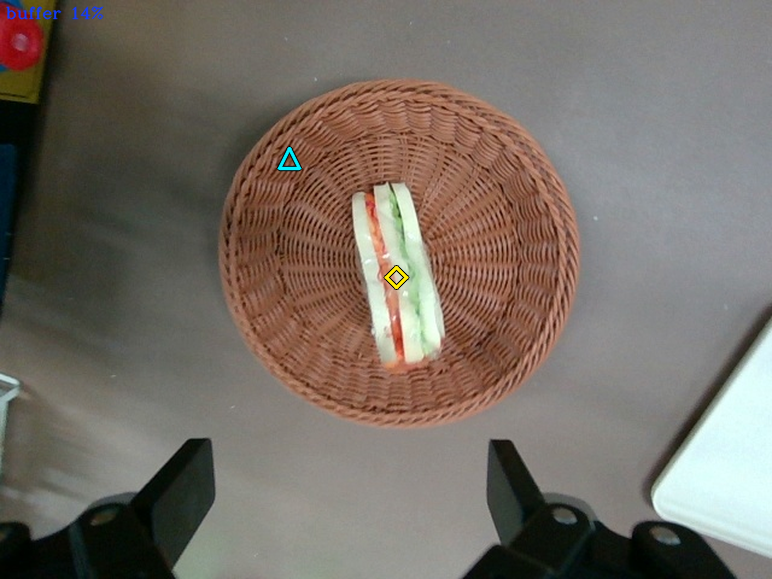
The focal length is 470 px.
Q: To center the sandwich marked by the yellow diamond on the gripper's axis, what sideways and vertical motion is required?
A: Right 1.8 centimetres; up 3.5 centimetres.
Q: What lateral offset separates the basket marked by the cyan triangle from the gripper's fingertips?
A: Left 6.7 centimetres.
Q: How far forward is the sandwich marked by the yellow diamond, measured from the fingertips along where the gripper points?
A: 19.0 centimetres.
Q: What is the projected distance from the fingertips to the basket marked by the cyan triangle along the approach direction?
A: 24.2 centimetres.
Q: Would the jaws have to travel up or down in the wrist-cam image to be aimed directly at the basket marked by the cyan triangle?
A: Up.
